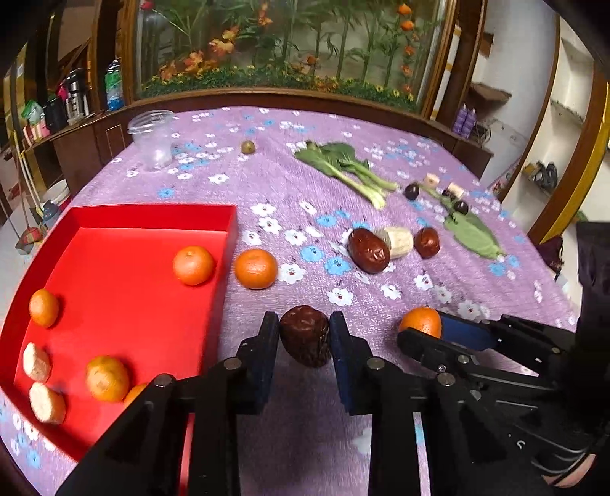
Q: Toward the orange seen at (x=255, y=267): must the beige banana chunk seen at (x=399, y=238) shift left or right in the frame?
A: Left
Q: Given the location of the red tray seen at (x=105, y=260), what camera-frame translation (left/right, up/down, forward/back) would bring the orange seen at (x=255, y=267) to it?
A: 16.6 centimetres left, 0.4 centimetres up, 0.3 centimetres forward
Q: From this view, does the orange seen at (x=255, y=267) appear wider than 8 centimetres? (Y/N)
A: N
